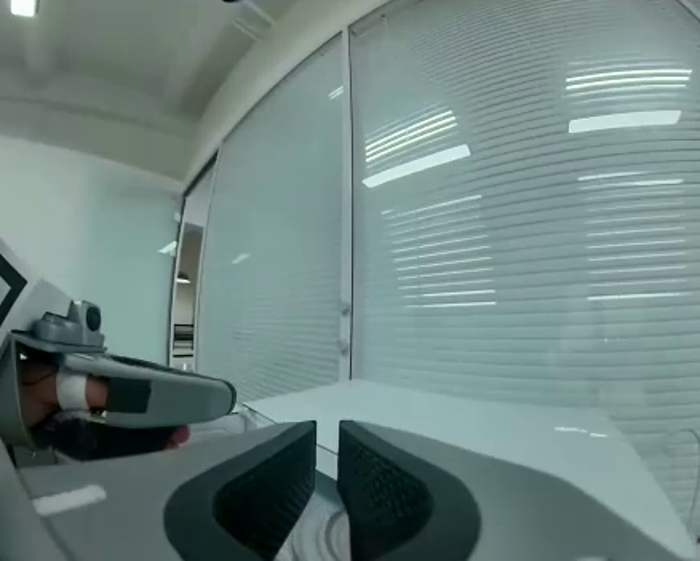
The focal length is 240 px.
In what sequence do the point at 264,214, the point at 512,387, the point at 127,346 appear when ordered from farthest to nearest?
the point at 127,346
the point at 264,214
the point at 512,387

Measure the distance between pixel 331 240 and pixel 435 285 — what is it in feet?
1.136

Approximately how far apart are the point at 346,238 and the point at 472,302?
37.2cm

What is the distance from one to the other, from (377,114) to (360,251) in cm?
46.9

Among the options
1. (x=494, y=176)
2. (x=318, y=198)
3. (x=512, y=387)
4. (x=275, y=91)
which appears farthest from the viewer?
(x=275, y=91)

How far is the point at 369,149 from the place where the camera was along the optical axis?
2.313ft

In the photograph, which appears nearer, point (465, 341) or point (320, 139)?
point (465, 341)

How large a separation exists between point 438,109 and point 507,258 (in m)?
0.448

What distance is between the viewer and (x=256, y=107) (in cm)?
136.5

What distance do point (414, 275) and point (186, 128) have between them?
3206mm

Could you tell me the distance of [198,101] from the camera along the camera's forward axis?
2.291m

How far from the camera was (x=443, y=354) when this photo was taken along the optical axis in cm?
48.1

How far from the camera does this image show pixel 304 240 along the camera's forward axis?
81.5 cm

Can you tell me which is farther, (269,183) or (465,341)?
(269,183)

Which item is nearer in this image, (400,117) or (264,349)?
(400,117)

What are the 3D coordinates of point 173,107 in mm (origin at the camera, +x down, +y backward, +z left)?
(-2094, -2139, 2002)

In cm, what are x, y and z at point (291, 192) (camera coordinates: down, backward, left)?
(-34.8, -91.5, 22.4)

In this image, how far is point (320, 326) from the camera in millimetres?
708

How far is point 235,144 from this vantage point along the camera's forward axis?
145.8 cm

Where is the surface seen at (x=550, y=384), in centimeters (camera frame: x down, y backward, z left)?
(17.7, -34.6, -36.8)

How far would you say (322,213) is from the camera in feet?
2.567

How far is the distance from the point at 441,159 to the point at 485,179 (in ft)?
0.410

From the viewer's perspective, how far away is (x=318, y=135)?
34.41 inches
